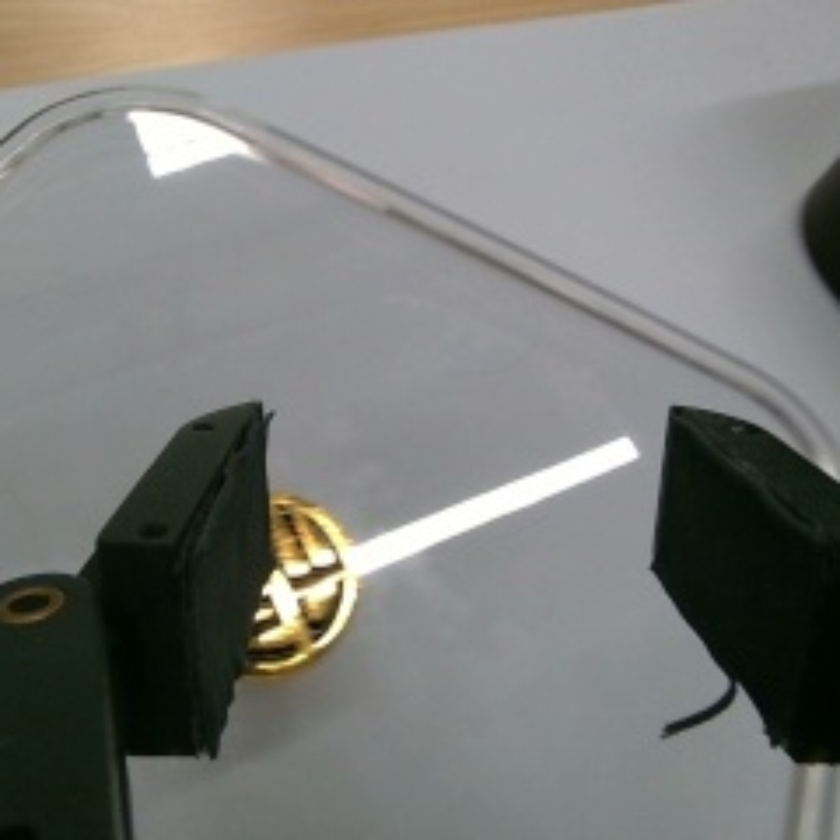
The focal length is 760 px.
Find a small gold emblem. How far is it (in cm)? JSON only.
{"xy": [309, 600], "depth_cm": 15.8}
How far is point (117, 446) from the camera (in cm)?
17.7
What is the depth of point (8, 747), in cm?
5.1
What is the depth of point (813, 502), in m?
0.075
